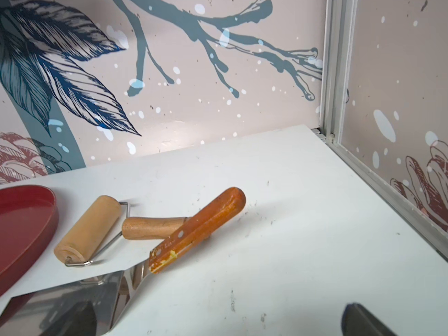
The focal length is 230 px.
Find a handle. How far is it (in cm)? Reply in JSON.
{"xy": [226, 206], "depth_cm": 20.9}
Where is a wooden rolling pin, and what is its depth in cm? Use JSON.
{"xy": [84, 238], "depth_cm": 29.4}
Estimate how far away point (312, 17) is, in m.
0.471
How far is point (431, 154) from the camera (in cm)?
31.3
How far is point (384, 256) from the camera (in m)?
0.247
